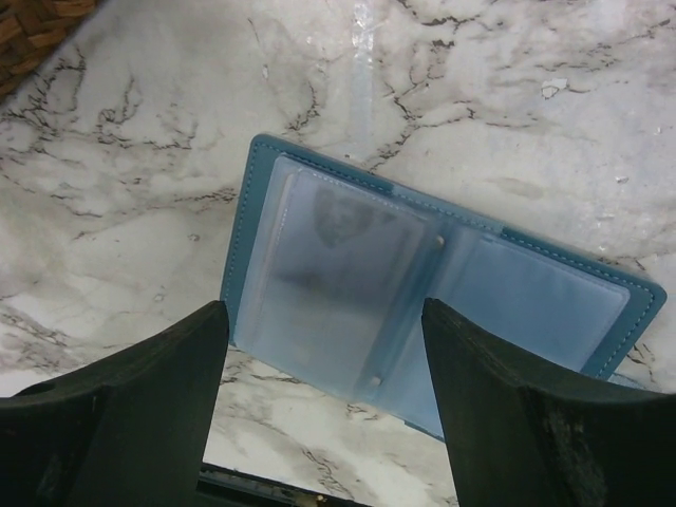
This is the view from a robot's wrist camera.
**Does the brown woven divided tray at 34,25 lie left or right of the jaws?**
left

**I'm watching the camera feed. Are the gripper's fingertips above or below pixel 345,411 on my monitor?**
above

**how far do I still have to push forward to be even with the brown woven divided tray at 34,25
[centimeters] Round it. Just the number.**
8

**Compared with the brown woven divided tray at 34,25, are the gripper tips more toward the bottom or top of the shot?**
bottom

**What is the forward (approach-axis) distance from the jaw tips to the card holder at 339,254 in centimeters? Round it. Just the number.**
2

